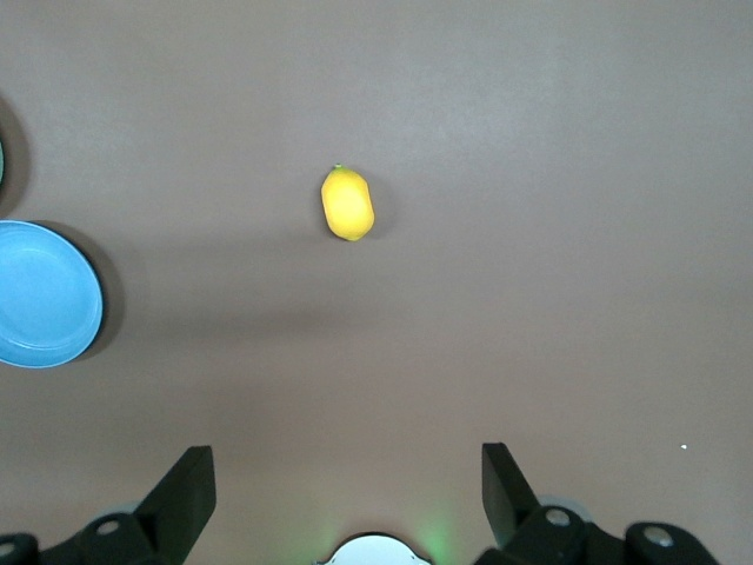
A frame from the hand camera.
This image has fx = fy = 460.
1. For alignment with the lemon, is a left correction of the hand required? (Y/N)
Y
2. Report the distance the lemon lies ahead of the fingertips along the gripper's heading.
37.8 cm
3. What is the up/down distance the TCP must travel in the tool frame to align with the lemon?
up: 10.9 cm
